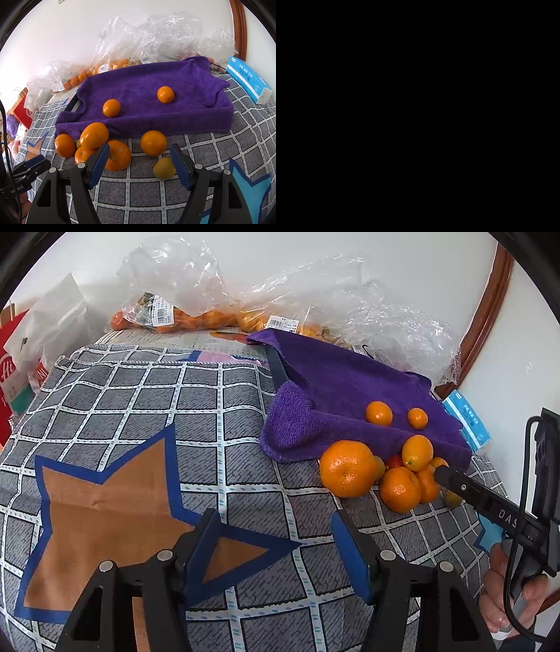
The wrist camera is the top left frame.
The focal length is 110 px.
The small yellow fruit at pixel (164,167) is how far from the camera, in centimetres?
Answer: 10.6 centimetres
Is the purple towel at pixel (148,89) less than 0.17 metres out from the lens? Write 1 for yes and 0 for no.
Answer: 0
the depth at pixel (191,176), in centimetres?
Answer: 6.3 centimetres
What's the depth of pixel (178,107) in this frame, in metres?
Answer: 0.179 metres
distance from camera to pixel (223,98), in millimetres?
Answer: 138 millimetres
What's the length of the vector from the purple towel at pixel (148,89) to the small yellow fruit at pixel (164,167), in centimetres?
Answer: 17.6 centimetres
